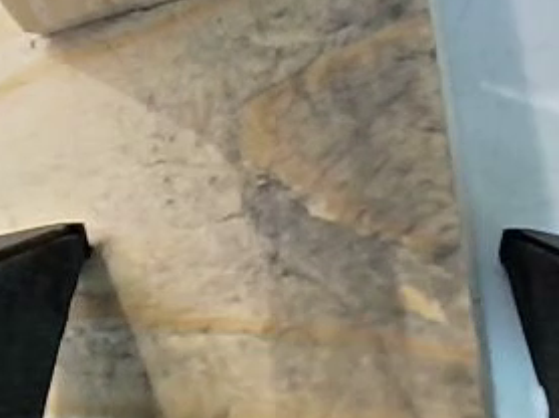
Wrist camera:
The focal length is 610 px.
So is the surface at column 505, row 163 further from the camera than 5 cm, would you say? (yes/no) Yes
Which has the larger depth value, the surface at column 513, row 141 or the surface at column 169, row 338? surface at column 513, row 141
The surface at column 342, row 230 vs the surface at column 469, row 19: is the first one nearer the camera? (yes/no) Yes
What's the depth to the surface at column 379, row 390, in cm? 8.0
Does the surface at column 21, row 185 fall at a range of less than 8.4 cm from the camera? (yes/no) No
